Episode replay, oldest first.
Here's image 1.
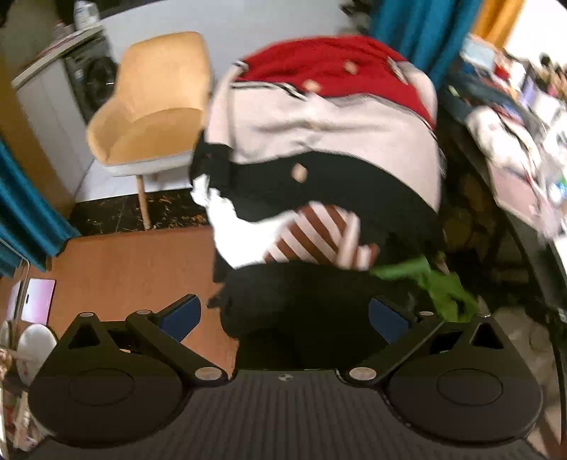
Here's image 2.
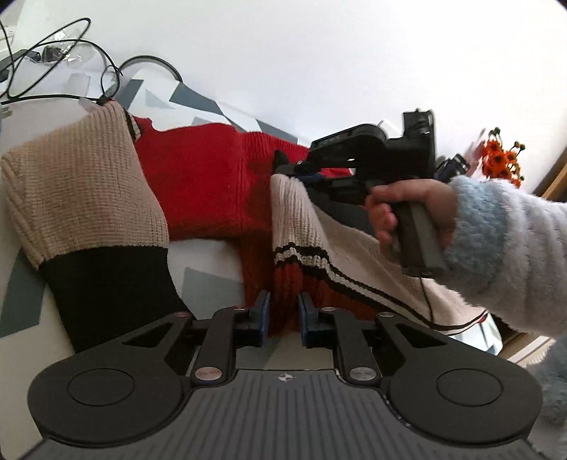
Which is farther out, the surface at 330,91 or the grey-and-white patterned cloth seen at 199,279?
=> the surface at 330,91
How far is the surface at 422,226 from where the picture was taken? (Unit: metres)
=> approximately 0.203 m
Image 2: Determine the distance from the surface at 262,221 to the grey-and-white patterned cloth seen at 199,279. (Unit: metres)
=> approximately 0.083 m
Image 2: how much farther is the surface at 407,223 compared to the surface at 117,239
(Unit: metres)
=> approximately 0.066 m
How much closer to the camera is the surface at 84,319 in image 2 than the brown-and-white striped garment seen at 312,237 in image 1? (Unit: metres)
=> 0.298 m
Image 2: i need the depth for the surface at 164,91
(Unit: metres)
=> approximately 0.387 m
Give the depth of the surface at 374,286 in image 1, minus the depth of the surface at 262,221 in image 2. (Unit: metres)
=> 0.142 m
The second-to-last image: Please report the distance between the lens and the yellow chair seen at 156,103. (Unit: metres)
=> approximately 0.958 m
